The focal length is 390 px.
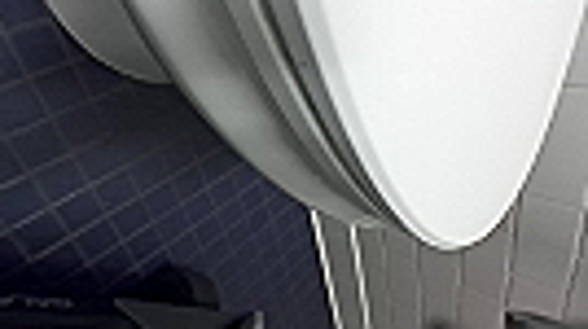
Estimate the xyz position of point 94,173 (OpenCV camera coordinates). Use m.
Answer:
(-0.278, 0.013, 0.558)

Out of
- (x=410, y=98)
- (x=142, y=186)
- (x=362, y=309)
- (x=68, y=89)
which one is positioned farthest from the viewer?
(x=362, y=309)

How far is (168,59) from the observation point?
0.589ft

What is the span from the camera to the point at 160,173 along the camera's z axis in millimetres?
631

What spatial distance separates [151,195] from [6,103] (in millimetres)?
227

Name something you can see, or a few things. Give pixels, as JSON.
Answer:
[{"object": "lid", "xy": [449, 72]}]

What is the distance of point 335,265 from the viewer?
39.18 inches

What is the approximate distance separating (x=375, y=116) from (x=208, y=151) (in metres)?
0.562

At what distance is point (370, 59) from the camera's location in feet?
0.477

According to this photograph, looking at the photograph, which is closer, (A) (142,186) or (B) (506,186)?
(B) (506,186)

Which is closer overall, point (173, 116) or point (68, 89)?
point (68, 89)

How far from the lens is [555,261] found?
0.543 m

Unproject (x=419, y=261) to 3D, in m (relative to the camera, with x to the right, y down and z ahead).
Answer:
(0.246, 0.190, 0.759)

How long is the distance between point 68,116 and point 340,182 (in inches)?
18.10

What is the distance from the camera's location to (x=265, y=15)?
130 millimetres

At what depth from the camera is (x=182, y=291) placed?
0.591 m

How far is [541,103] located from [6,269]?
629 millimetres

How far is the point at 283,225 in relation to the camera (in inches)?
34.37
